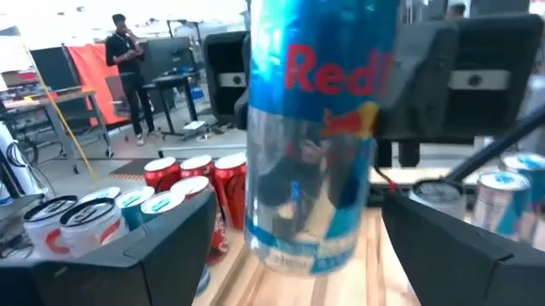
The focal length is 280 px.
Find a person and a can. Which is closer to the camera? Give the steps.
Person: pixel (129, 51), depth ≈ 361.4 cm
Can: pixel (311, 137), depth ≈ 8.7 cm
Comparison: 8.7 < 361.4
Closer: can
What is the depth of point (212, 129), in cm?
455.1
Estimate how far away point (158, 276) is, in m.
0.06
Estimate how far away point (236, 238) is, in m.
0.46
